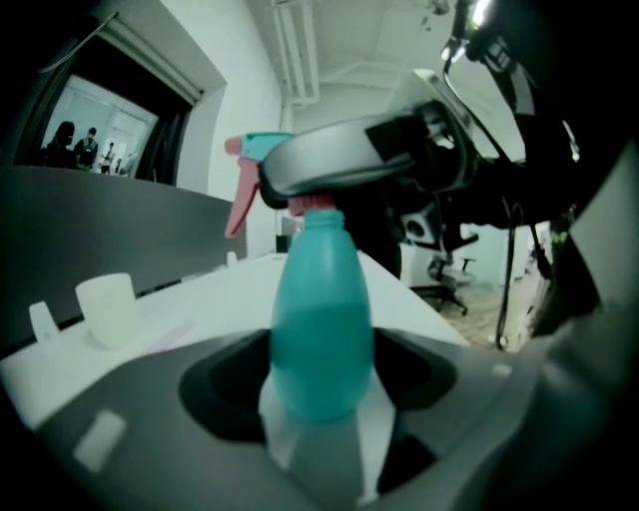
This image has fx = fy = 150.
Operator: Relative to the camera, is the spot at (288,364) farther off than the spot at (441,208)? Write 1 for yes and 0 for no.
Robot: 0
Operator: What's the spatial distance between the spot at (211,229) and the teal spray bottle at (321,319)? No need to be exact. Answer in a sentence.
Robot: The Euclidean distance from the spot at (211,229) to the teal spray bottle at (321,319) measures 0.50 meters.
